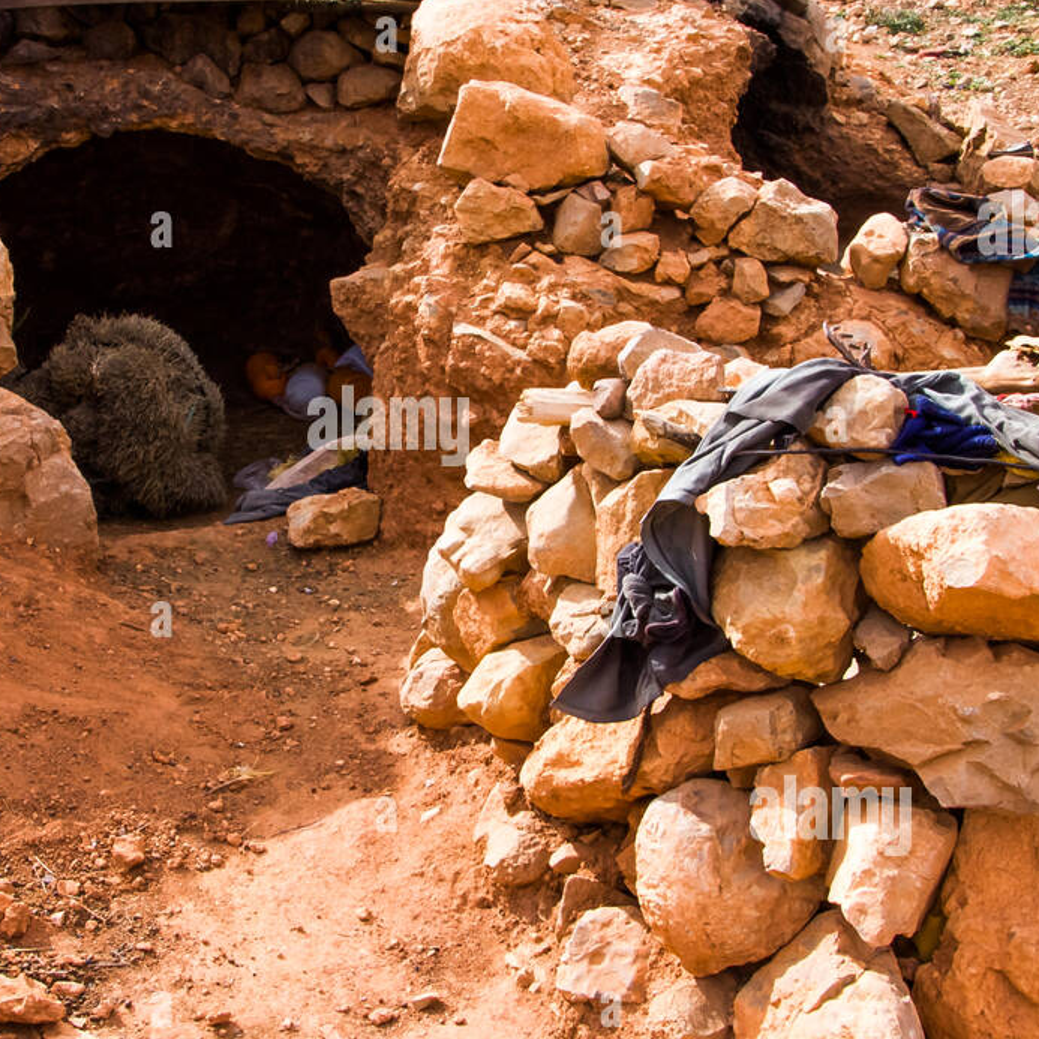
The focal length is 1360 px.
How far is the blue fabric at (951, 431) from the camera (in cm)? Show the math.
Opposite edges: (890, 448), (1000, 448)
Actual size ≈ 26.1 cm
Size in pixels = 1000 - 890 = 110 px
Depth = focal length × actual size / size in pixels = 1360 × 26.1 / 110 = 322.7 cm
